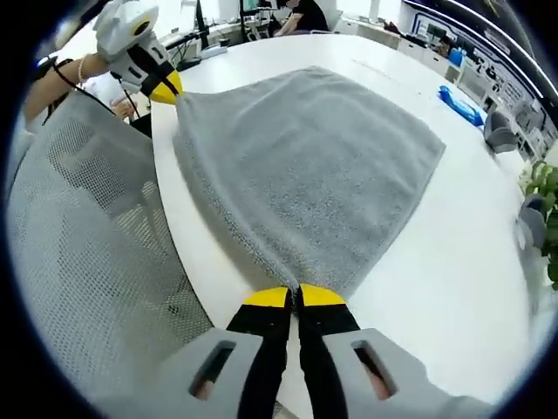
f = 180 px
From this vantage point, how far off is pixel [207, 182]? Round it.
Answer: 7 in from the camera.
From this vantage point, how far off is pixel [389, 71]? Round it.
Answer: 16 in from the camera.
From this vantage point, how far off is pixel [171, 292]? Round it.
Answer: 5 in from the camera.
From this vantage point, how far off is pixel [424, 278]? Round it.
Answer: 5 in from the camera.
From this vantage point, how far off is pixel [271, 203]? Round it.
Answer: 7 in from the camera.
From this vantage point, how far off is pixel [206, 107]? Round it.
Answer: 10 in from the camera.
